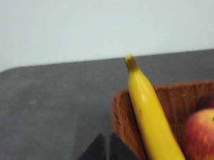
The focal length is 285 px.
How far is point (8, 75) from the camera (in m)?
0.707
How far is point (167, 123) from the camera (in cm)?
35.7
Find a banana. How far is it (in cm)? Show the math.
Location: (156, 124)
Endpoints: (138, 128), (166, 117)
Span in the image = √((166 - 138)² + (128 - 117)²) = 30 px
True span ≈ 3.8 cm
Distance from the camera = focal length · true span / span in the image = 285 · 3.8 / 30 = 36.1 cm
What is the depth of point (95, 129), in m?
0.445
